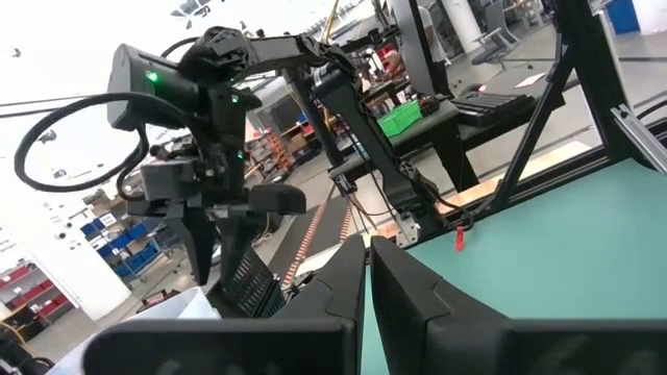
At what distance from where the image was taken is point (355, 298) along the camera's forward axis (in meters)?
0.065

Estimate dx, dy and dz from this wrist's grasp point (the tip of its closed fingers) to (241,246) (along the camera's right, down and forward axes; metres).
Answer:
(-0.113, 0.041, 0.254)

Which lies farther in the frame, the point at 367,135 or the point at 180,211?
the point at 367,135

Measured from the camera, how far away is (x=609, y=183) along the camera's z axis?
570mm

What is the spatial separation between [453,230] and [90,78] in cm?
428.2

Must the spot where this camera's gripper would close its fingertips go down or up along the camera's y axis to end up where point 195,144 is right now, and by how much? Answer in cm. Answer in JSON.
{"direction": "up", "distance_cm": 6.8}

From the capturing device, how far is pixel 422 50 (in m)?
0.885

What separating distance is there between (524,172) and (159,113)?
0.675 metres

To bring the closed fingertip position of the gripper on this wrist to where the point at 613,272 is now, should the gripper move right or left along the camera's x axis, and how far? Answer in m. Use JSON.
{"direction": "right", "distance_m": 0.340}

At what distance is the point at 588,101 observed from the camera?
58.5 centimetres

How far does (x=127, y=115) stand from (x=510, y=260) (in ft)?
1.821

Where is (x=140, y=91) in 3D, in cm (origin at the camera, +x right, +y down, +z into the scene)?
(-18.4, -9.4, 31.4)

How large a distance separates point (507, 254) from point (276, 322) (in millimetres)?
604

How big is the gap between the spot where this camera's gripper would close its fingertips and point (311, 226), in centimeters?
386.3

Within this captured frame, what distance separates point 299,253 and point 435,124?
8.542ft

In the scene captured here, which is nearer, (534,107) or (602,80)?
(602,80)

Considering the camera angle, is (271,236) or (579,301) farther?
(271,236)

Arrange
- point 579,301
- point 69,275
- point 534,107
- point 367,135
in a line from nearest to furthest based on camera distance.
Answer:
point 579,301
point 367,135
point 534,107
point 69,275

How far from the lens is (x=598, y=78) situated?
560mm

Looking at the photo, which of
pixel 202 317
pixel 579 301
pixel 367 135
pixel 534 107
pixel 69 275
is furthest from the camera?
pixel 69 275

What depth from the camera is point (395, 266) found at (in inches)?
3.17

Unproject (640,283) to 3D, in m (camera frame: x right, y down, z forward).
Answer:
(0.357, 0.109, 0.392)

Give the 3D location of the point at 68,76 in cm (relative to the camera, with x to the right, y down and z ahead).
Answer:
(-281.1, -119.9, 349.4)

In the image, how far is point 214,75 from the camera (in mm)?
375

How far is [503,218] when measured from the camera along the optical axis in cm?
64.9

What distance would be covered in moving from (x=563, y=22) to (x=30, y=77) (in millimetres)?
4536

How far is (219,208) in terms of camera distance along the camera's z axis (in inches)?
13.93
